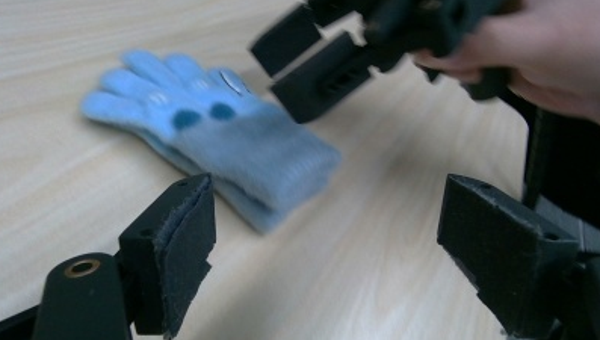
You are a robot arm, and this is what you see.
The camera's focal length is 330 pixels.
[request] I need the actual distance from pixel <493, 124> to pixel <440, 103>, not the on-screen one. Answer in meters. Number only.
[reply] 0.067
[request] how far away is pixel <569, 257> from the camera in this shot
Answer in meters. Number only.
[reply] 0.067
[request] Which of these two is further from the camera: pixel <476, 242>, the glove at pixel <228, 144>?
[reply] glove at pixel <228, 144>
